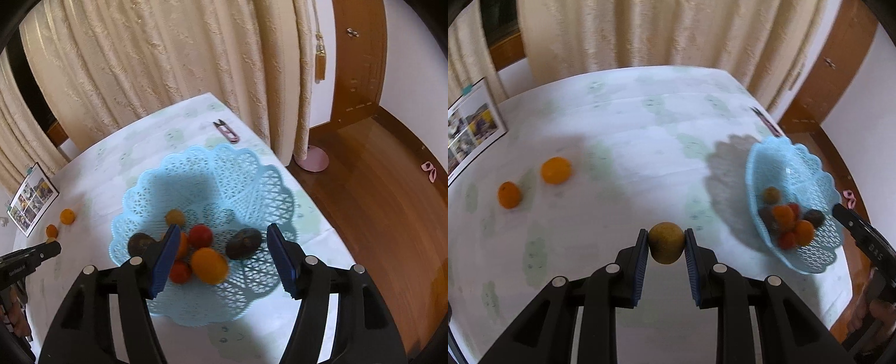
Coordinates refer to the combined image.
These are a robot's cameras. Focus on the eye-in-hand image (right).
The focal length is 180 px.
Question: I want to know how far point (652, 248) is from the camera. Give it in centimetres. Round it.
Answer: 11 cm.

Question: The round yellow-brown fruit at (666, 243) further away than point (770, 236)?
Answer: No.

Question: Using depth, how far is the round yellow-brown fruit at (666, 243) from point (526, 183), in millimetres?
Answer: 243 mm.

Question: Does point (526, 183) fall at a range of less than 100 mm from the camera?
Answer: No.

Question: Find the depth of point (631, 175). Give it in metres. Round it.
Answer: 0.24 m.

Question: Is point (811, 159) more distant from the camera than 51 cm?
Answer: No.

